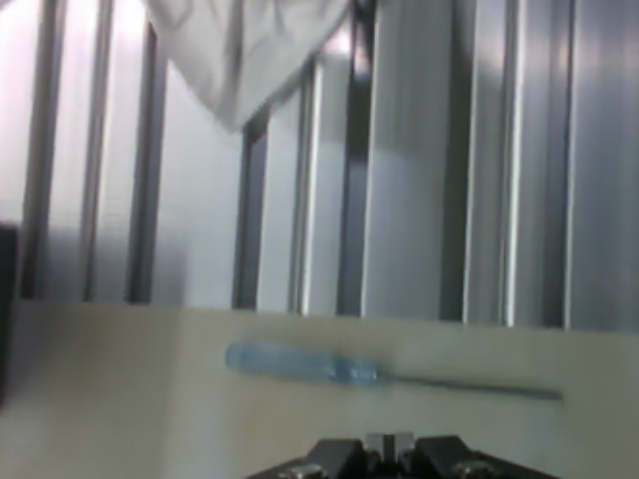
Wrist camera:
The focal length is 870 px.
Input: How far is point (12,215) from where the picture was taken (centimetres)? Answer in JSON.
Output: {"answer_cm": 34.3}
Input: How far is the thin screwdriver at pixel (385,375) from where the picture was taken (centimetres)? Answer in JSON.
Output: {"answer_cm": 33.2}
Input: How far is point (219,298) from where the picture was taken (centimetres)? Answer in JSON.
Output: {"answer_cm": 33.9}
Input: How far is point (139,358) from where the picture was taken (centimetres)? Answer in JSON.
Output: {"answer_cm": 33.7}
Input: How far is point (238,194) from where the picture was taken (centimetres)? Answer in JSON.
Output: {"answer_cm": 34.0}
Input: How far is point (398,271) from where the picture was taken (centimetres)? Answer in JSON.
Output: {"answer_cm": 33.6}
